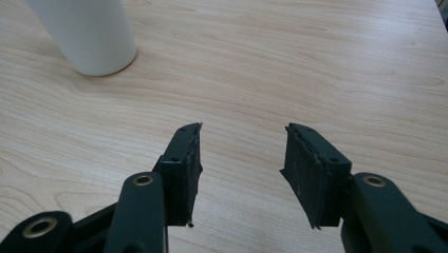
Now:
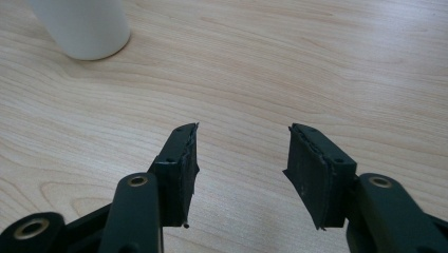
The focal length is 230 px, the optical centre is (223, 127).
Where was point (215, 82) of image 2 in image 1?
[218, 95]
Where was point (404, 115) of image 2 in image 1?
[398, 123]
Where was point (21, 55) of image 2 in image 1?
[32, 72]
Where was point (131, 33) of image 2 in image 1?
[138, 49]
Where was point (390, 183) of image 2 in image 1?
[384, 183]
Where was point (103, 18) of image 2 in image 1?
[112, 36]
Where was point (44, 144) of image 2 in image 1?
[57, 157]
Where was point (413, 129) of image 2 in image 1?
[407, 135]
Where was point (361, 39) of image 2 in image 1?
[355, 52]
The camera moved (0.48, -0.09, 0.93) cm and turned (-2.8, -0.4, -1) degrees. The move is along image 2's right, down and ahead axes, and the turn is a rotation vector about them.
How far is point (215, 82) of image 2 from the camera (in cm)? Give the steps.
In image 1: (218, 95)
Lens distortion: small
With the camera's turn undone = (218, 95) rotated by (2.8, 0.4, 1) degrees = (220, 83)
Disparity in x = 220 - 215 = 5 px, too small to triangulate
Estimated depth ≈ 20.4 cm
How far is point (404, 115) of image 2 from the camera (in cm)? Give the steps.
In image 1: (398, 123)
Lens distortion: small
With the camera's turn undone = (398, 123) rotated by (2.8, 0.4, 1) degrees = (401, 115)
Disparity in x = 401 - 404 = -3 px, too small to triangulate
Estimated depth ≈ 17.8 cm
